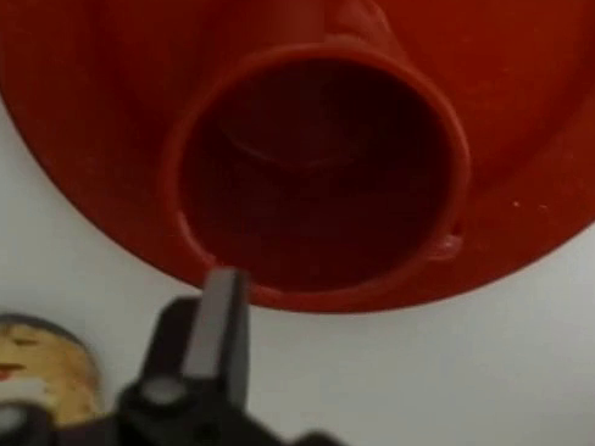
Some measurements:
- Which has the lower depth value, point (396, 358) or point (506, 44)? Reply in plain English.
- That would be point (506, 44).
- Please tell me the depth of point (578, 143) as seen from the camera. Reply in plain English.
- Roughly 33.8 centimeters from the viewpoint.
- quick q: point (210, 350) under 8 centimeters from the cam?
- No.
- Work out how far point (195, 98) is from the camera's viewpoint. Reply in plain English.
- It's 23.8 centimeters away.
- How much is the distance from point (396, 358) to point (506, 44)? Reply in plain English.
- 15.4 centimeters or so.
